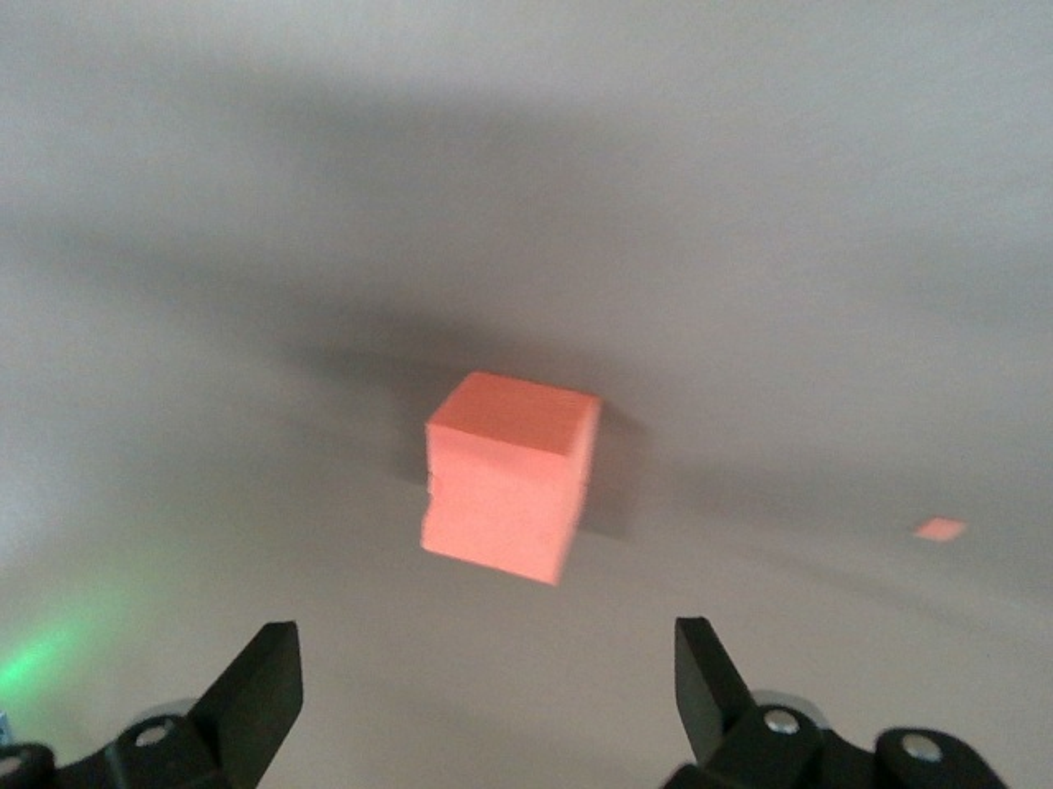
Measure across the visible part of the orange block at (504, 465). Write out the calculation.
Physical size ≈ 8.1 cm
Edges: (484, 564), (522, 382)
Size in the image = √((522 − 484)² + (564 − 382)²) = 186 px
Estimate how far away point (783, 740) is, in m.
0.099
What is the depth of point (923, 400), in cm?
25.9
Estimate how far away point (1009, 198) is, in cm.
22.5
